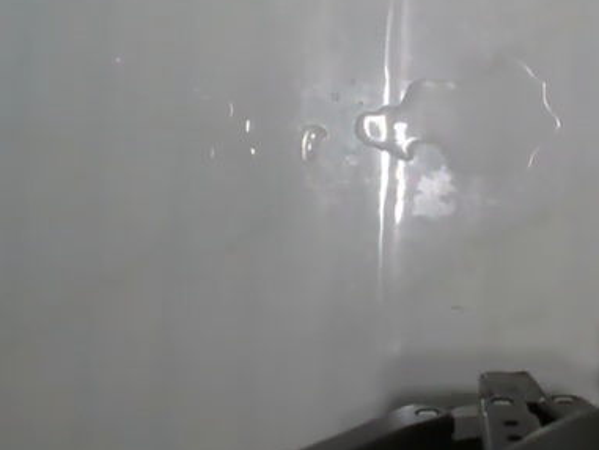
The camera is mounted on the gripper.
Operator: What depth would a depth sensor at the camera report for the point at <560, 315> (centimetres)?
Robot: It's about 38.2 cm away.
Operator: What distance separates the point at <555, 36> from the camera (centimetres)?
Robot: Maybe 38.7 cm.
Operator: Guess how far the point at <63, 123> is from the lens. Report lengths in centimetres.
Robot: About 42.1 cm.
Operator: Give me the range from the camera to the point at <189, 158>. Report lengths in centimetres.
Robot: 41.2 cm or so.
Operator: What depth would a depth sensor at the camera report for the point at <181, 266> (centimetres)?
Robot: Depth: 41.0 cm.
